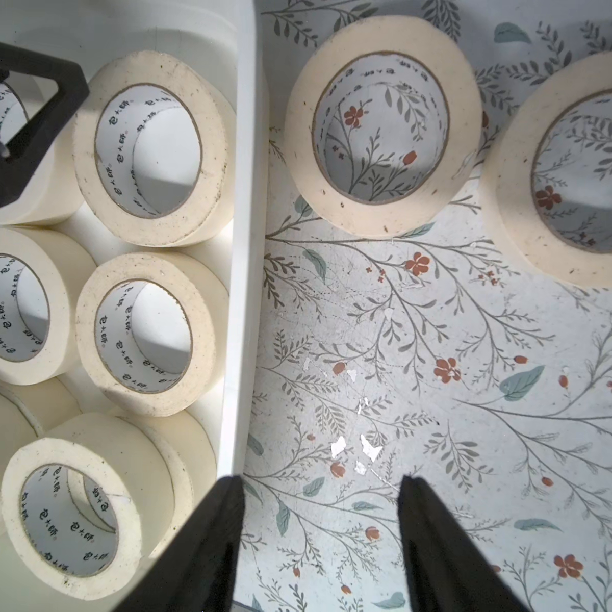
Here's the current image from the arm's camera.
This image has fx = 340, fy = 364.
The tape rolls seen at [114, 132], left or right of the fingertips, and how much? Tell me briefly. Looks like 15.3cm to the left.
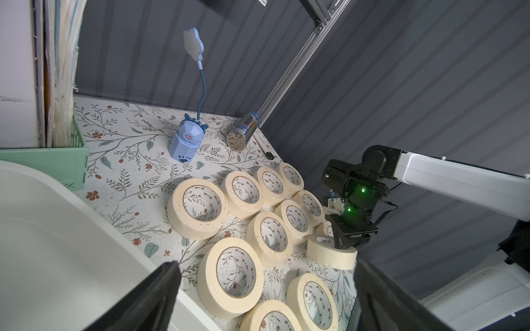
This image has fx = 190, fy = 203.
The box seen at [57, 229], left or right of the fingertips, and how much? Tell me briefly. Looks like 25.4cm to the left.
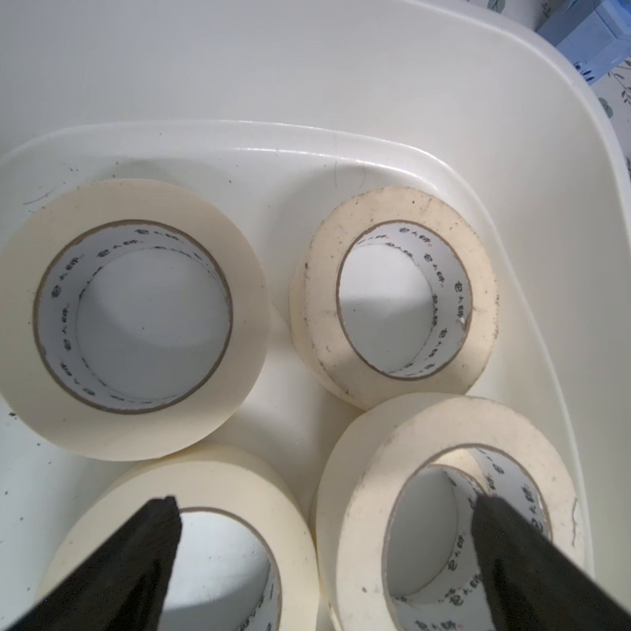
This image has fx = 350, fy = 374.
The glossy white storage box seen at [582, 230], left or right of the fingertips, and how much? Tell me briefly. Looks like 13.4cm to the right.
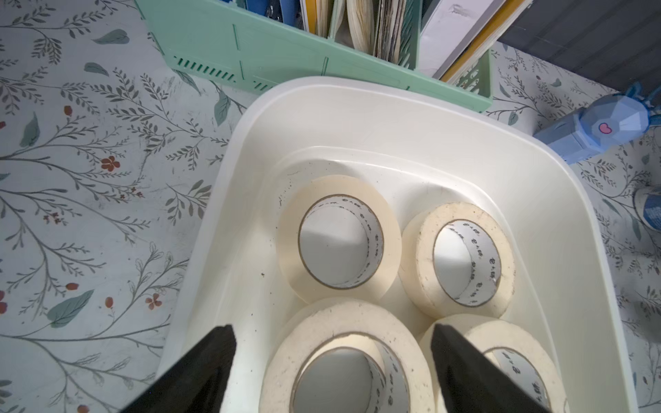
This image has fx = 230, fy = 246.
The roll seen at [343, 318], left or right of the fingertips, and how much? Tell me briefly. Looks like 0.9cm to the right.
